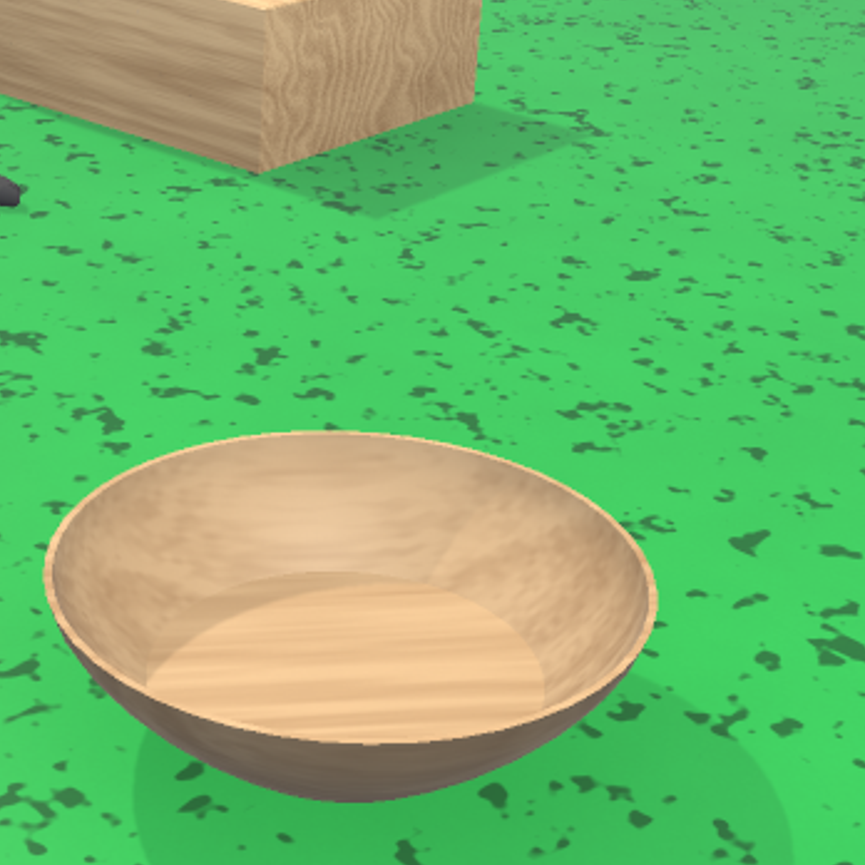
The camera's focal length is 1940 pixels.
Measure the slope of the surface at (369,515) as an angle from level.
49 degrees
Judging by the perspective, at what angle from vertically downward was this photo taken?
64 degrees
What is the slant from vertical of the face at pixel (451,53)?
0 degrees
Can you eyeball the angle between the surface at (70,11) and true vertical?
0 degrees
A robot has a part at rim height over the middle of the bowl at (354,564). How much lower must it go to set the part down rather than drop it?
1.7cm
